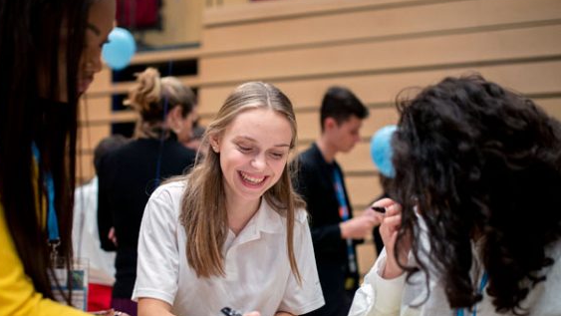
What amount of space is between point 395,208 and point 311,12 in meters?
4.44

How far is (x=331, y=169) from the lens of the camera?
9.73ft

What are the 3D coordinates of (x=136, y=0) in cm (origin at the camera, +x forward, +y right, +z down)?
(679, -171, -187)

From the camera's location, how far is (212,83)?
18.5 ft

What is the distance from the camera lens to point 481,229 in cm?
98

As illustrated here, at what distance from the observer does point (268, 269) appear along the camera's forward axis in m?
1.46

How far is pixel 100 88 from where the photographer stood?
19.7 feet

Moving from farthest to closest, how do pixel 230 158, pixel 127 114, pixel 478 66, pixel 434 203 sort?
1. pixel 127 114
2. pixel 478 66
3. pixel 230 158
4. pixel 434 203

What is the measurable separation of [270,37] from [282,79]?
414 mm

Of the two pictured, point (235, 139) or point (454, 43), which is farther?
point (454, 43)

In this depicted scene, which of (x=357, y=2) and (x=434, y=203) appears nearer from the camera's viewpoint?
(x=434, y=203)

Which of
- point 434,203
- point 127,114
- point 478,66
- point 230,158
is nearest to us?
point 434,203

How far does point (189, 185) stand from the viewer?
1464mm

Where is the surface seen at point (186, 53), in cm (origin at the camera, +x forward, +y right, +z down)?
(579, -94, -105)

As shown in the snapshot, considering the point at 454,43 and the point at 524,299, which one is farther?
the point at 454,43

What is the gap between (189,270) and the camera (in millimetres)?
1397

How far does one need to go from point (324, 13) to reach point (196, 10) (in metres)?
1.96

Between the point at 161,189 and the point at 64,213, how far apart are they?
47cm

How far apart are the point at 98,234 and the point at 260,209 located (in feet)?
4.65

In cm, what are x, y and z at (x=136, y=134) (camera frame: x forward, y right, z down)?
(231, -59, -10)

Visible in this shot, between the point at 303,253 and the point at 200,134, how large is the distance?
182cm

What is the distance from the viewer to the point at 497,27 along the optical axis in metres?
4.91

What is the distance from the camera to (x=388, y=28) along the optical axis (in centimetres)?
520
